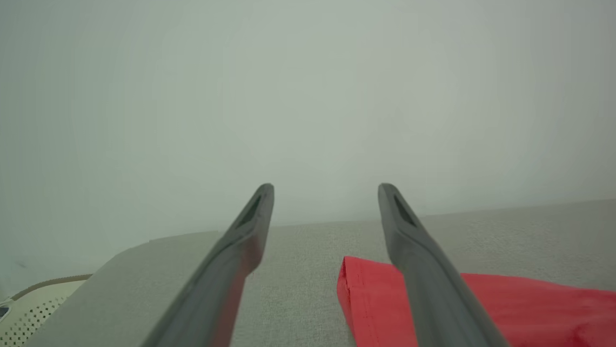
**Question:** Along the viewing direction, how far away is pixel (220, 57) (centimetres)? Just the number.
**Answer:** 47.2

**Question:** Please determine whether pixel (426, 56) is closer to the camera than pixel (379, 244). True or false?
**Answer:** false

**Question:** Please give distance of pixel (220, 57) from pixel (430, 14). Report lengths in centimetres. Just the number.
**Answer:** 39.0

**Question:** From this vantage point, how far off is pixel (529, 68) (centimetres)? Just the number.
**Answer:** 48.5

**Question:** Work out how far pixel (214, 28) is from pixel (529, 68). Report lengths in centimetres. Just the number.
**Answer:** 60.8

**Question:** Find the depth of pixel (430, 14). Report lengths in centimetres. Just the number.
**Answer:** 45.6

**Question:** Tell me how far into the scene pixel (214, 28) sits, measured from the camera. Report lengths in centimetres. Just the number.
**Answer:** 45.8

